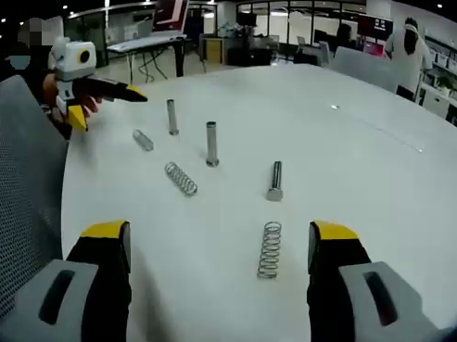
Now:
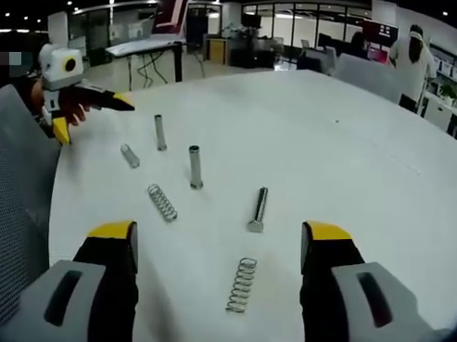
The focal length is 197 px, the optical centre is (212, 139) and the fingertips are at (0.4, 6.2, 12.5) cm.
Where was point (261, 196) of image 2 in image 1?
[276, 168]
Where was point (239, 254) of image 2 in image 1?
[262, 220]
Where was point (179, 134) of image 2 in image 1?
[188, 121]
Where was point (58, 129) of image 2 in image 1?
[75, 116]
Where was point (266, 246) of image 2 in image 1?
[287, 212]
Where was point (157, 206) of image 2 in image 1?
[175, 182]
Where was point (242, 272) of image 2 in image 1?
[268, 237]
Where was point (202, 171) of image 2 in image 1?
[218, 148]
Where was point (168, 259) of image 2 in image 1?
[191, 231]
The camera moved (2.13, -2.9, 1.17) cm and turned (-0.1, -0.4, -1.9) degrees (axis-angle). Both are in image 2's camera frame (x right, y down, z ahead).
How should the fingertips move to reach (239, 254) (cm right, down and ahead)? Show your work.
Same point in image 1: (262, 220)
Lens distortion: too large to triangulate
Estimated depth ≈ 16.5 cm
Right of the camera ≈ 2.6 cm
Down from the camera ≈ 11.1 cm
From the fingertips = (right, down, depth) − fingertips = (2.6, 11.1, 16.5) − (0.4, 6.2, 12.5) = (2.2, 4.9, 4.0) cm
Between the fingers? no
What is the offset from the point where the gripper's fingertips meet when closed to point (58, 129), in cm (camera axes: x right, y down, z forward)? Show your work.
Same point in image 1: (75, 116)
Lens distortion: too large to triangulate
Estimated depth ≈ 20.1 cm
Right of the camera ≈ -20.3 cm
Down from the camera ≈ -1.4 cm
From the fingertips = (right, down, depth) − fingertips = (-20.3, -1.4, 20.1) − (0.4, 6.2, 12.5) = (-20.7, -7.6, 7.6) cm
Between the fingers? no
